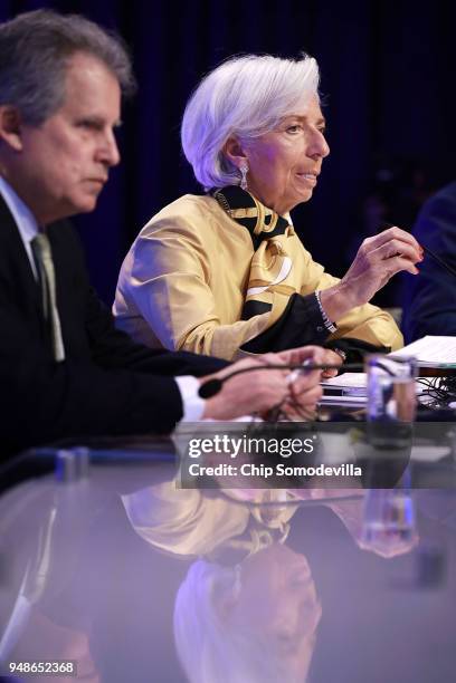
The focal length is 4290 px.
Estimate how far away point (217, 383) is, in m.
5.32
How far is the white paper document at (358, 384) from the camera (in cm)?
573.3
